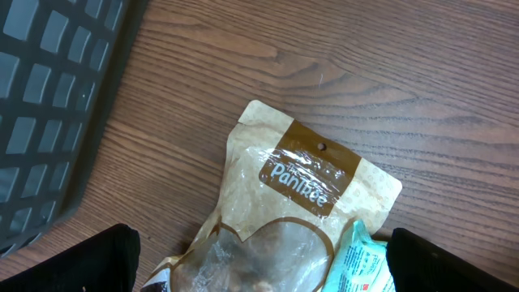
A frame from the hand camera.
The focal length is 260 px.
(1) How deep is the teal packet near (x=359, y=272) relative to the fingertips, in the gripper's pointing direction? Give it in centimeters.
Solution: Around 7.0 cm.
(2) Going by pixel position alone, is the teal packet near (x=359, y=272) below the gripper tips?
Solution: Yes.
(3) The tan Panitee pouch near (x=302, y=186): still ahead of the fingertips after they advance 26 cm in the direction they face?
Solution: No.
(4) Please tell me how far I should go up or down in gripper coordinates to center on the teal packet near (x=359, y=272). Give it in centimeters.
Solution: Down: 10.7 cm.
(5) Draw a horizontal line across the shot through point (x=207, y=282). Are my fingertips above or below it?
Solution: Above.
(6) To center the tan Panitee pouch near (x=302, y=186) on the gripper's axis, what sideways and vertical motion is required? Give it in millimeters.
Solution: Right: 36 mm, down: 56 mm.
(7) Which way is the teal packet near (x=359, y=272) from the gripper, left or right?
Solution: Right.
